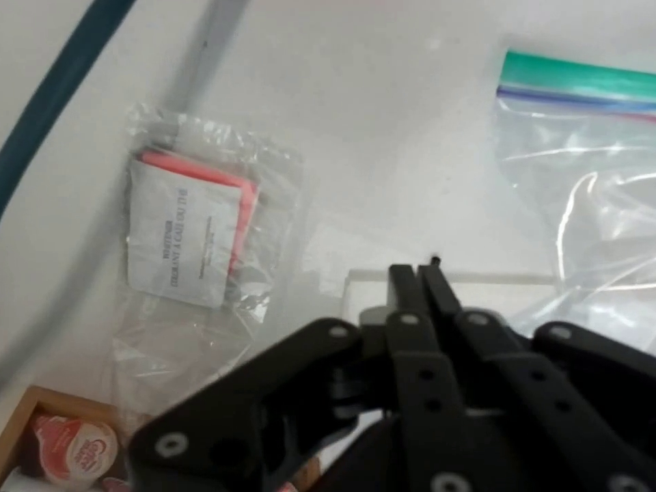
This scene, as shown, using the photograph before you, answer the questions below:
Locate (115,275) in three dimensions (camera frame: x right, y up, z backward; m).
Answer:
(-0.094, -0.013, -0.221)

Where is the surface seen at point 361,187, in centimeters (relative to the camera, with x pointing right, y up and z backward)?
(1.4, 2.4, -20.2)

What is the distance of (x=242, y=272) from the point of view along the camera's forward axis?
213 millimetres

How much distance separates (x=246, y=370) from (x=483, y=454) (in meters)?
0.049

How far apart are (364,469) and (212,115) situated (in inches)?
5.55

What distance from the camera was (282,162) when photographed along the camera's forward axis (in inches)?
7.61

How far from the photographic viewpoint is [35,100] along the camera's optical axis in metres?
0.143

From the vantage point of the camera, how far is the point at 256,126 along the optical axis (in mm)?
186

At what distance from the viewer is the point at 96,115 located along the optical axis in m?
0.183

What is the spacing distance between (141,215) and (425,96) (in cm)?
11.9

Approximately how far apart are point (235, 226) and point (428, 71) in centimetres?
9.4

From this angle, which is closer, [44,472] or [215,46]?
[215,46]

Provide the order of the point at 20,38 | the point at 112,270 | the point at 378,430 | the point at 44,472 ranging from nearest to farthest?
the point at 378,430
the point at 20,38
the point at 112,270
the point at 44,472

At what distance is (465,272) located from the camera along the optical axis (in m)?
0.228

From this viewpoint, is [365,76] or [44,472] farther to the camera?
[44,472]

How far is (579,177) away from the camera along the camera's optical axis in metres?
0.201

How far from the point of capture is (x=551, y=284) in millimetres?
233

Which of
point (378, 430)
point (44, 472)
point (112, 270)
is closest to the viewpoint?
point (378, 430)

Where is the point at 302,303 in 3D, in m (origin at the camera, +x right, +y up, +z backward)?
(-0.012, -0.027, -0.236)

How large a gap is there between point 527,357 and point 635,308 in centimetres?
17.3

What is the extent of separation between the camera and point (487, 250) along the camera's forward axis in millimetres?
221

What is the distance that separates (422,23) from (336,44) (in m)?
0.029
